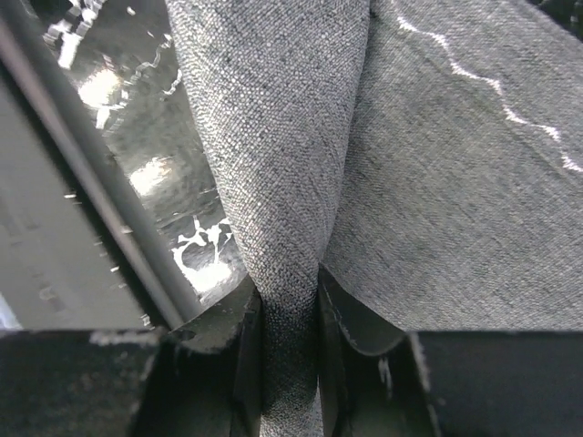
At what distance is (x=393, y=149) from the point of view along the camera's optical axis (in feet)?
0.445

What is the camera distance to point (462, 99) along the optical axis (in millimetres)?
123

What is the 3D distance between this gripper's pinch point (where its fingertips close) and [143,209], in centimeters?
9.2

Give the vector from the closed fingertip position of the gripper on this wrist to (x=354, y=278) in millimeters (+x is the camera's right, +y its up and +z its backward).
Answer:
(28, -5, -8)

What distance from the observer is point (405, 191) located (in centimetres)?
13.9

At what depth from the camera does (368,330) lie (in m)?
0.078

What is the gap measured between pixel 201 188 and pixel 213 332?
10.6 centimetres

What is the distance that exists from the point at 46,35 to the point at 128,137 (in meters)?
0.067

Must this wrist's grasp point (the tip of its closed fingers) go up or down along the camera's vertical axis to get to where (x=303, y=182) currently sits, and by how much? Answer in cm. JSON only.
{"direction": "up", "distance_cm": 3.1}

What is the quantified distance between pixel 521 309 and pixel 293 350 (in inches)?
3.60

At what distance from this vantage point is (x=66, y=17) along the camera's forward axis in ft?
0.560

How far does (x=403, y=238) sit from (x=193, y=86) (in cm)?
9.6

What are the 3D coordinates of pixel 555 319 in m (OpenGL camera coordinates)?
(0.098, -0.036, -0.132)

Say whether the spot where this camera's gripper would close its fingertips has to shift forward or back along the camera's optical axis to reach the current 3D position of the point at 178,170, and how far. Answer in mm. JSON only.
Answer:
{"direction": "forward", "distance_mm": 24}

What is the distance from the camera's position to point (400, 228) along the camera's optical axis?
0.471 ft

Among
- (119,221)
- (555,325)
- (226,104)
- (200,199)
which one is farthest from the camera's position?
(119,221)

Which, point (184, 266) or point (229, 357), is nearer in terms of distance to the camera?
point (229, 357)

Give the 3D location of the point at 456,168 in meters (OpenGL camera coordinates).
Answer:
(0.059, 0.020, -0.130)

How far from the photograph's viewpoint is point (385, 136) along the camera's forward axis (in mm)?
135

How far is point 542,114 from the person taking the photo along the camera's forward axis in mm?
116

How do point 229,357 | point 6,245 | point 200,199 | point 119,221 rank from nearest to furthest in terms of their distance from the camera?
point 229,357
point 200,199
point 119,221
point 6,245

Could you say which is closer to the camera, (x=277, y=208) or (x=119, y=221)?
(x=277, y=208)

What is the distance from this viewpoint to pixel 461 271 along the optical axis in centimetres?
14.0

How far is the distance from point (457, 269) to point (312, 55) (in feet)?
0.317

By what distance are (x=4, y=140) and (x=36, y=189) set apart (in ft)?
0.111

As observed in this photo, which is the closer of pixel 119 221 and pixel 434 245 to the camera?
pixel 434 245

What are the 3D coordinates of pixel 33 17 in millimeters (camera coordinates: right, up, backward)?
(-132, 103, -178)
